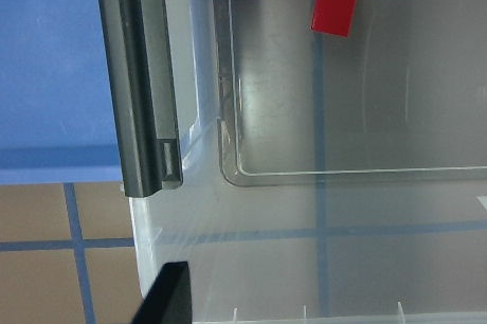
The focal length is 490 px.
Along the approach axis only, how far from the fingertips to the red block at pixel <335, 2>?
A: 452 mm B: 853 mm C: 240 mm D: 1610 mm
C
